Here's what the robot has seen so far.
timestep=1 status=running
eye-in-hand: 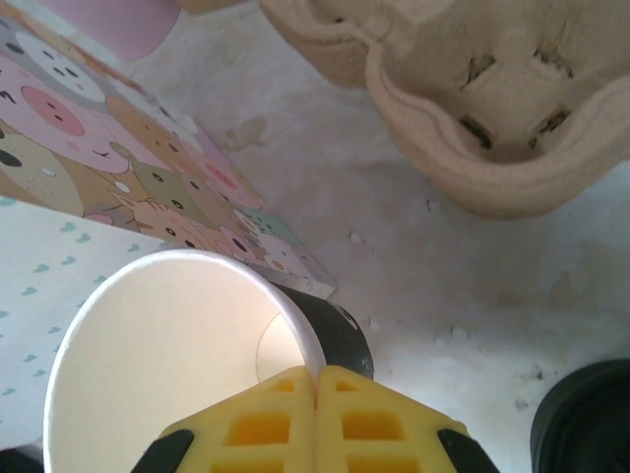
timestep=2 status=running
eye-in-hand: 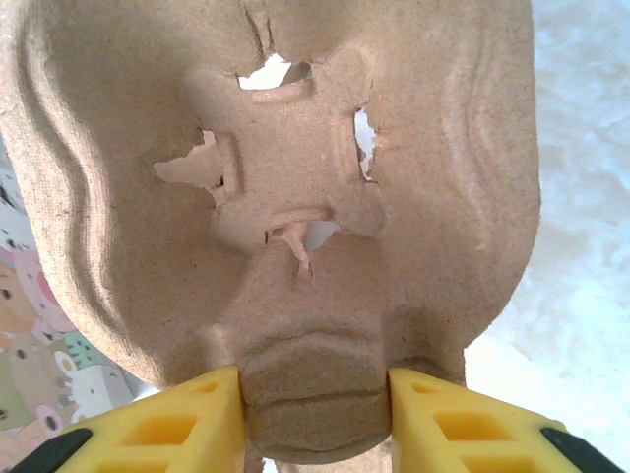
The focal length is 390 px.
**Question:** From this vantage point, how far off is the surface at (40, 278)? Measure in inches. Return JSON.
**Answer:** {"result_in": 10.8}

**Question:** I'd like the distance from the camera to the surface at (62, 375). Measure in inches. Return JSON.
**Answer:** {"result_in": 9.6}

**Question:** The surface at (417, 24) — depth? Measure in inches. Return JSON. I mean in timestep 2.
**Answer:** {"result_in": 3.3}

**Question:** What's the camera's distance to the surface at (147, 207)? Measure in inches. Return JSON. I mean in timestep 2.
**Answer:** {"result_in": 3.5}

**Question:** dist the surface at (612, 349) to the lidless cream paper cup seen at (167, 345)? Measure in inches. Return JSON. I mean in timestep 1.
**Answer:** {"result_in": 7.6}

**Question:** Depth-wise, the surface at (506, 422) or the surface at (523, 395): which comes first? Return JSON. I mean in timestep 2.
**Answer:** {"result": "surface at (506, 422)"}

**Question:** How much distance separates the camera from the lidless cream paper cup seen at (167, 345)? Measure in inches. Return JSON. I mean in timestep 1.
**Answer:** {"result_in": 5.5}

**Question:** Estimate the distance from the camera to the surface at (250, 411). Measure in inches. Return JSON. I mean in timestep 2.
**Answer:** {"result_in": 3.4}

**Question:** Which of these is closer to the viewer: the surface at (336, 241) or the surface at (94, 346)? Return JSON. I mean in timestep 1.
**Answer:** {"result": "surface at (94, 346)"}

